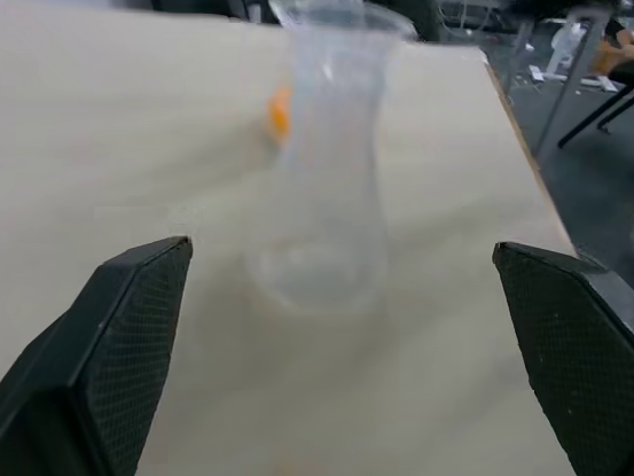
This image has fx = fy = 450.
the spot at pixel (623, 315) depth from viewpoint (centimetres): 6
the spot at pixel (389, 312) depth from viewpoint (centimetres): 23
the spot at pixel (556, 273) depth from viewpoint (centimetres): 8
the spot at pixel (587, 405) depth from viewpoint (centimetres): 7
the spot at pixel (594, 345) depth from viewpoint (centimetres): 7
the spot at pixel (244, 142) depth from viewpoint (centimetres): 36
